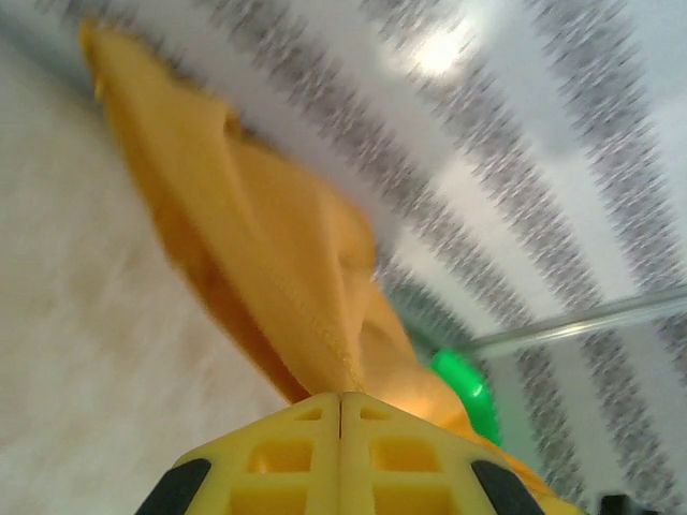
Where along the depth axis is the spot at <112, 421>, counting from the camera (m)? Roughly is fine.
0.39 m

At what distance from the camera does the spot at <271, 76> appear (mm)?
491 mm

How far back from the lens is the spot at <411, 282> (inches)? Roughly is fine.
32 in

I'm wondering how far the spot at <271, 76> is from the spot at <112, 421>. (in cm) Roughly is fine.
40 cm

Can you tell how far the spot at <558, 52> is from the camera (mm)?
456 mm

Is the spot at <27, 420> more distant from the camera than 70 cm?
no

